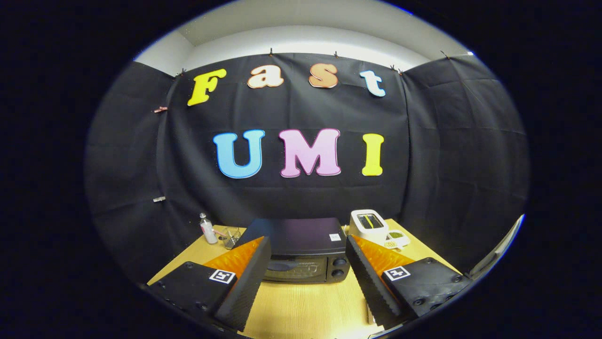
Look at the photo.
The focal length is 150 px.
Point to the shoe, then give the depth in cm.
not visible
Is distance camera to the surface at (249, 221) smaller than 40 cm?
no
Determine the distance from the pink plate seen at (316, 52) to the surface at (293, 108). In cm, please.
no pink plate visible
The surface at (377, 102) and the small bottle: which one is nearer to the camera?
small bottle
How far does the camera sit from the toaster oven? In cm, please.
36.1
